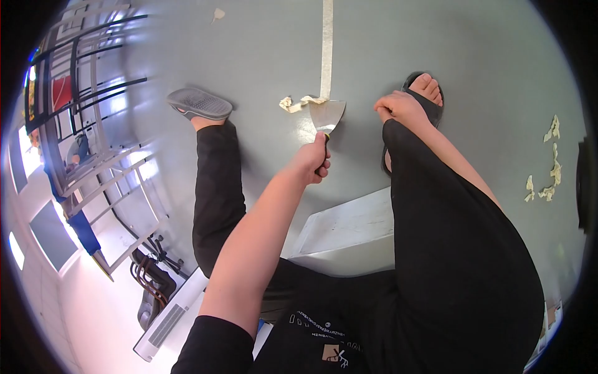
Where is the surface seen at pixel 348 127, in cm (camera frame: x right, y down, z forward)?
(12.9, -15.0, 47.5)

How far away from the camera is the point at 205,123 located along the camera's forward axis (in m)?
0.544

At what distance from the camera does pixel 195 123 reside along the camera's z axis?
0.546 metres

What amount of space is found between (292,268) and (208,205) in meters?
0.290

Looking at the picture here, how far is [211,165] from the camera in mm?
527

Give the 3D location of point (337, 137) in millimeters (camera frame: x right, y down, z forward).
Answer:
(102, -130, 507)

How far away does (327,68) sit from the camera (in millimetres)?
404

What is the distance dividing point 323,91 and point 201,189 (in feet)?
1.443

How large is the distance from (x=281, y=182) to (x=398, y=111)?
0.243 metres

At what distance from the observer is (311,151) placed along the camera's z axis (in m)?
0.384

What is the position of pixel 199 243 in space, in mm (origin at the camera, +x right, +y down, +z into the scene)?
(-279, 165, 463)

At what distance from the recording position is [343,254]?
16.03 inches

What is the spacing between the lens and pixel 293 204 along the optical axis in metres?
0.337

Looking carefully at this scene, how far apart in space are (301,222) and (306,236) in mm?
111

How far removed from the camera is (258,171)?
24.53 inches

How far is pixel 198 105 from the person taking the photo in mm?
503

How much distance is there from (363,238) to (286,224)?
18.5 centimetres
